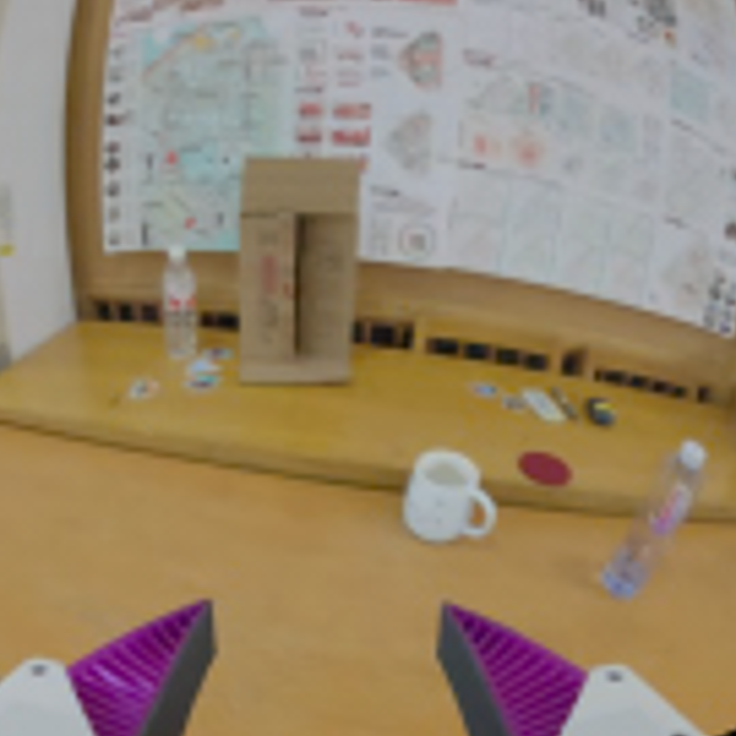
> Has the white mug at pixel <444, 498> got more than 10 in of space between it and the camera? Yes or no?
yes
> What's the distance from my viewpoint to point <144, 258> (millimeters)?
1107 mm
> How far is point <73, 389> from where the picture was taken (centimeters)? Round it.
78 cm
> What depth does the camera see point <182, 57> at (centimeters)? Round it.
88 cm
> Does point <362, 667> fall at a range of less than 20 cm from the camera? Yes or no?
no
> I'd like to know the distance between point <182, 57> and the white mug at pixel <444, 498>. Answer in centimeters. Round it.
108 cm
